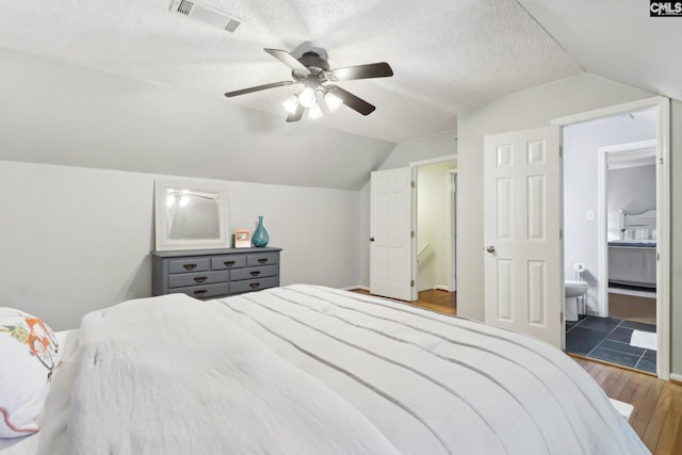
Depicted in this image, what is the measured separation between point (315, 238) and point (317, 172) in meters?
1.04

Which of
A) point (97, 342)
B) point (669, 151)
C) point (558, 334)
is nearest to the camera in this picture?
point (97, 342)

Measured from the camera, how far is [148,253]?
3447mm

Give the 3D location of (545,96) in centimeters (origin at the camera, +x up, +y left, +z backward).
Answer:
(121, -189, -291)

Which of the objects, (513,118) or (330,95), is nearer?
(330,95)

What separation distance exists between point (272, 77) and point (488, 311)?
3.02m

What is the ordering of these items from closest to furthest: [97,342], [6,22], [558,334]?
[97,342]
[6,22]
[558,334]

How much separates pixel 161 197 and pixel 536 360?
12.1 feet

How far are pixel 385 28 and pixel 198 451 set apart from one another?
7.53ft

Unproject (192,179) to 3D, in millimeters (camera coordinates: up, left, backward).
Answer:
(571, 1771, -3740)

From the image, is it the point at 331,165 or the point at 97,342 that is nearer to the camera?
the point at 97,342

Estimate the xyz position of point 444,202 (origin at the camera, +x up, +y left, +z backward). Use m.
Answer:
(0.43, -1.84, -5.55)

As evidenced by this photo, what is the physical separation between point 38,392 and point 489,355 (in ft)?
4.49

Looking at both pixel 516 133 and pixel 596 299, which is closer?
pixel 516 133

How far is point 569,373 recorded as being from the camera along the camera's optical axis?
3.73 ft

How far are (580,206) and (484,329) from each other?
369cm

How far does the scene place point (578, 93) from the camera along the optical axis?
2.72 metres

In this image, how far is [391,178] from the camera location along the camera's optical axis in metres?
4.80

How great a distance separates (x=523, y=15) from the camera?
1908mm

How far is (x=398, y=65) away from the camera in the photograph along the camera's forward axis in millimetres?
2502

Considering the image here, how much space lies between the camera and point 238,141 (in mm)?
3594

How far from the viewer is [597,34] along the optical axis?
1.83 meters

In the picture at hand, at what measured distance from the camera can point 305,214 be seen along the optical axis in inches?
189
